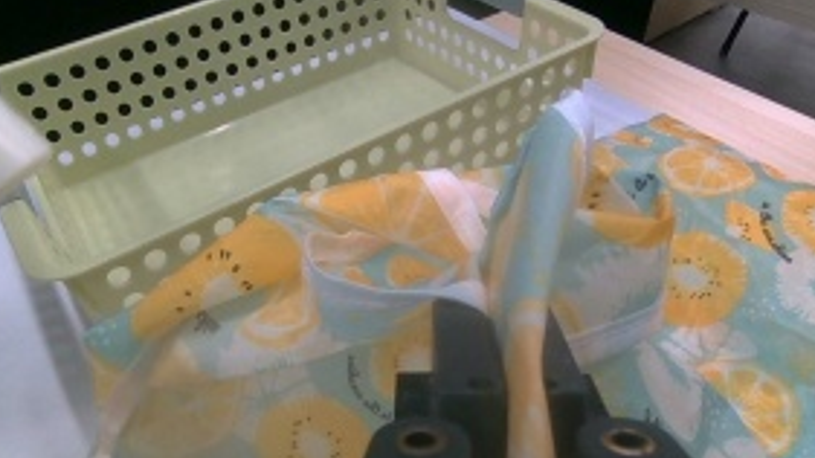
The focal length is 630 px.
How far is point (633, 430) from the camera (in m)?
0.07
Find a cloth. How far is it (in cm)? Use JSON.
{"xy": [790, 323], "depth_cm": 26.8}
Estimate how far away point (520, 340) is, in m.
0.09
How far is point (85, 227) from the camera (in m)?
0.37
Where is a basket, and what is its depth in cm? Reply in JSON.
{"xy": [320, 79], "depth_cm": 47.0}
